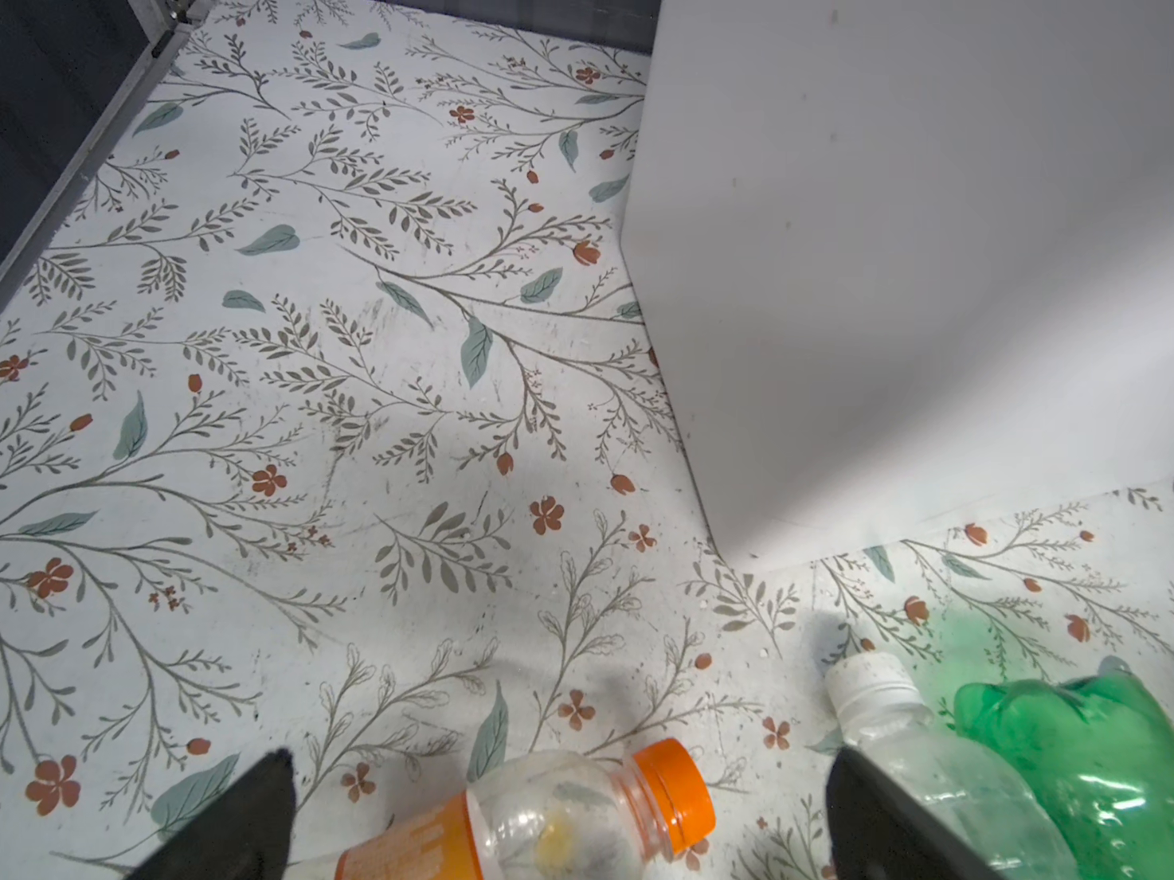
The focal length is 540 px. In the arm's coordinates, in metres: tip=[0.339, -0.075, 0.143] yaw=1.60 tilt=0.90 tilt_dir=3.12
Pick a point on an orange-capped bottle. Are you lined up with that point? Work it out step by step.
Orange-capped bottle: pixel (512, 872)
Where the gripper would land if lowered straight down: (534, 767)
Offset right in the picture: about -0.007 m
Offset up in the picture: about -0.024 m
Picture right, in the arm's axes = (cos(yaw), sin(yaw)) = (cos(1.60), sin(1.60)) = (-0.029, 1.000)
Picture up, in the arm's axes = (-sin(yaw), cos(yaw)) = (-1.000, -0.029)
Move = offset right * picture right + offset up * picture up = -0.007 * (-0.029, 1.000) + (-0.024) * (-1.000, -0.029) = (0.024, -0.006) m
Goal = tip + move = (0.339, -0.075) + (0.024, -0.006) = (0.363, -0.081) m
Distance to move = sqrt(0.024^2 + (-0.006)^2) = 0.025 m
Lined up (within 0.02 m)? 0.025 >= 0.02, so no
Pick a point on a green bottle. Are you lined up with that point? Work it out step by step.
Green bottle: pixel (1085, 737)
Where the gripper would land if lowered straight down: (534, 767)
Offset right in the picture: about 0.190 m
Offset up in the picture: about 0.007 m
Picture right, in the arm's axes = (cos(yaw), sin(yaw)) = (cos(1.60), sin(1.60)) = (-0.029, 1.000)
Picture up, in the arm's axes = (-sin(yaw), cos(yaw)) = (-1.000, -0.029)
Move = offset right * picture right + offset up * picture up = 0.190 * (-0.029, 1.000) + 0.007 * (-1.000, -0.029) = (-0.013, 0.190) m
Goal = tip + move = (0.339, -0.075) + (-0.013, 0.190) = (0.326, 0.115) m
Distance to move = sqrt((-0.013)^2 + 0.190^2) = 0.190 m
Lined up (within 0.02 m)? 0.190 >= 0.02, so no
